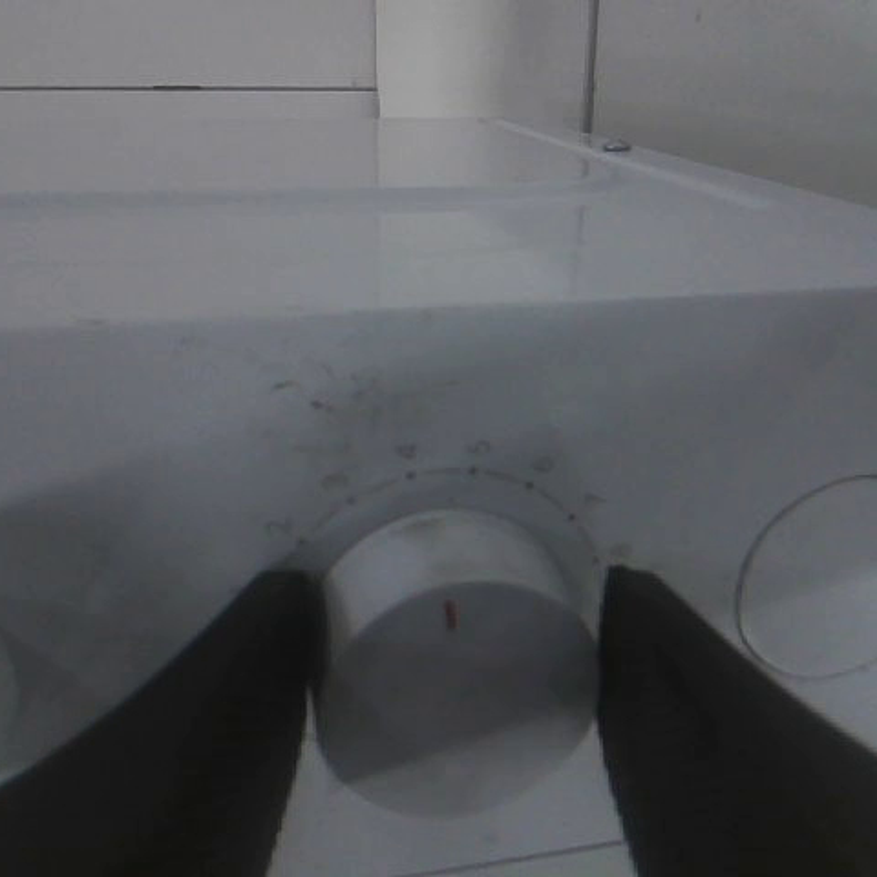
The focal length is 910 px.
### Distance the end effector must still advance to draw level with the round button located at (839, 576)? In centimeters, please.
1.8cm

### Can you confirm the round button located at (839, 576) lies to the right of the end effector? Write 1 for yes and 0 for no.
1

